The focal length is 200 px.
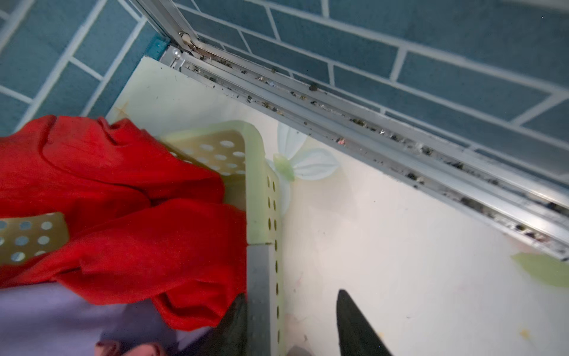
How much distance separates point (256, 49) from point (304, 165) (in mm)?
170

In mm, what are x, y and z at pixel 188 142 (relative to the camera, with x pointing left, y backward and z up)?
(68, -138, 26)

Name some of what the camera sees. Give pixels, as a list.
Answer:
- cream lattice basket [255,172]
- bright red t-shirt [123,216]

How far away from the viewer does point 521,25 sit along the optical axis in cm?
10.0

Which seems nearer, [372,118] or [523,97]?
[523,97]

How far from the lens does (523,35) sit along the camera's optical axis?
104 mm

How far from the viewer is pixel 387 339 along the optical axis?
0.498 ft

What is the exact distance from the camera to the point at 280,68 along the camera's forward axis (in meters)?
0.268

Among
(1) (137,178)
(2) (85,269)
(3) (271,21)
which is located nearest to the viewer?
(2) (85,269)

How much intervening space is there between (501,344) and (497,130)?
149mm

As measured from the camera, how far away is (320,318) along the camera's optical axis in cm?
16.5

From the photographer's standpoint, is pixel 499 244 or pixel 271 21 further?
pixel 271 21

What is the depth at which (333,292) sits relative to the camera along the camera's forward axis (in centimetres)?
16.7

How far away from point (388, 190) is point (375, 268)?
6.2cm

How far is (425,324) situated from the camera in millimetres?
148

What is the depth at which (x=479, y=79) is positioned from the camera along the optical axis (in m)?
0.136

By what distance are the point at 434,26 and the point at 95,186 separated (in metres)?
0.250

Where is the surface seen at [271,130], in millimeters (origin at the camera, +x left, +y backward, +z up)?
(17, -216, 53)
